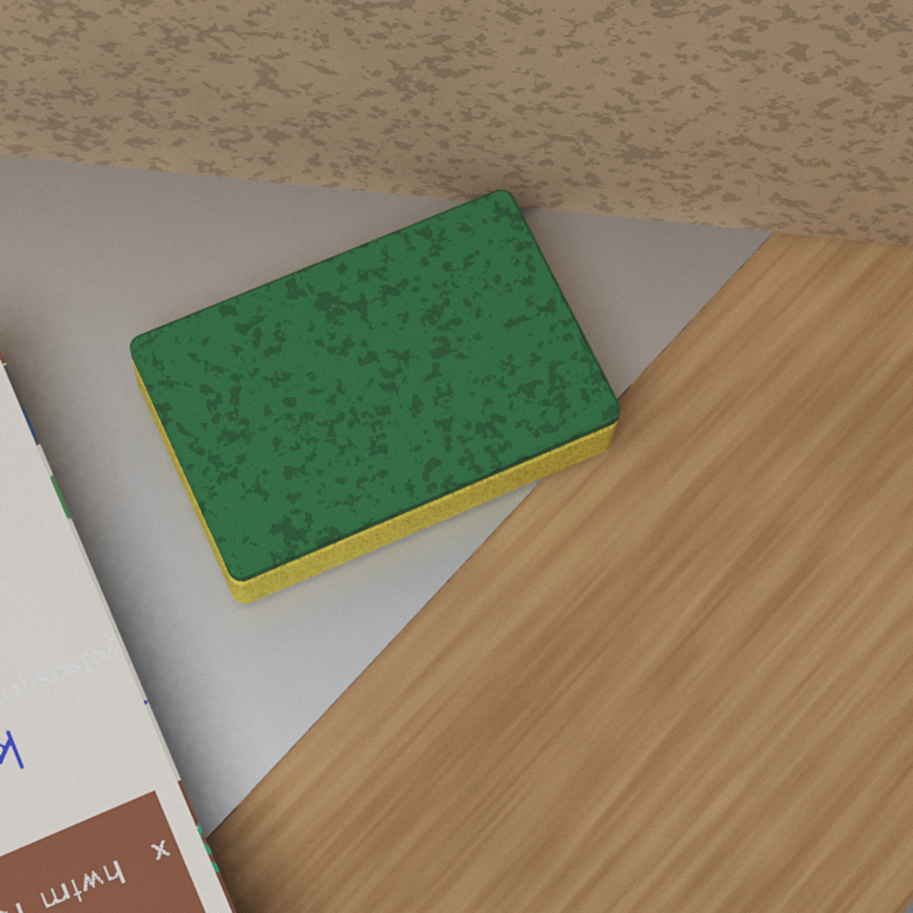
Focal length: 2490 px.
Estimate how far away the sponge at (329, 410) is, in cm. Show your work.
Physical size ≈ 10.8 cm
Endpoints: (179, 475), (569, 308)
Apparent size = √((569 − 179)² + (475 − 308)²) = 424 px
Depth = focal length × physical size ÷ apparent size = 2490 × 10.8 ÷ 424 = 63.4 cm
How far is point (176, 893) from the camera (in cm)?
57.8
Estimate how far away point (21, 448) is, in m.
0.612
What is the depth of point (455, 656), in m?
0.636
